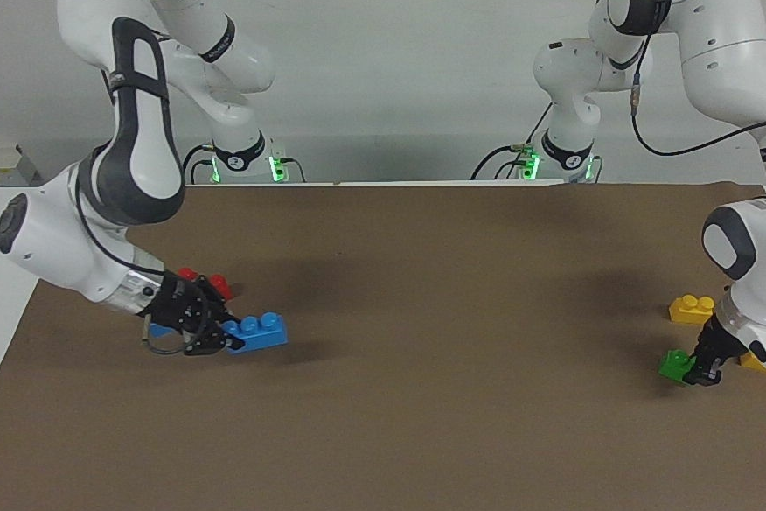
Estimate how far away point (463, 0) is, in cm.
153.5
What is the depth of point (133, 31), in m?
0.655
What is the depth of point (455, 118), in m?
1.856
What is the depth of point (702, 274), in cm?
110.6
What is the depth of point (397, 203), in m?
1.211
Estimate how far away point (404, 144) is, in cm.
194.4
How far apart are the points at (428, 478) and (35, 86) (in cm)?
173.7
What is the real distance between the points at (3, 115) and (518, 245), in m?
1.742
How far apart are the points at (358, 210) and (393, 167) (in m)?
0.880
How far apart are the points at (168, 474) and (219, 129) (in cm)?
75.0
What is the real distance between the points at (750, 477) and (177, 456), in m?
0.932
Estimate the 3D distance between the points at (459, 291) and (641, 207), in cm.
48.3
